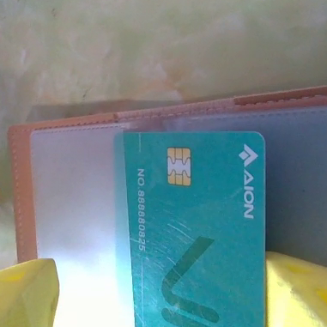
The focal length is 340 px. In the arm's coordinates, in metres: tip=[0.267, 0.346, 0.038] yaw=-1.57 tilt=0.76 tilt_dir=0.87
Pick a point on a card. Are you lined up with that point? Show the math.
Card: at (191, 238)
Going straight down, the gripper lands at: (162, 266)
Gap right in the image ≈ 0.010 m
Gap up in the image ≈ 0.010 m
Image right, in the arm's axes = (cos(yaw), sin(yaw)) = (cos(-1.57), sin(-1.57)) = (0.001, -1.000)
Image up, in the arm's axes = (-sin(yaw), cos(yaw)) = (1.000, 0.001)
Move = gap right * image right + gap up * image up = 0.010 * (0.001, -1.000) + 0.010 * (1.000, 0.001) = (0.010, -0.010) m
New position = tip + move = (0.267, 0.346) + (0.010, -0.010) = (0.277, 0.336) m
Distance to move = sqrt(0.010^2 + (-0.010)^2) = 0.014 m
Lined up (within 0.02 m)? 0.014 < 0.02, so yes
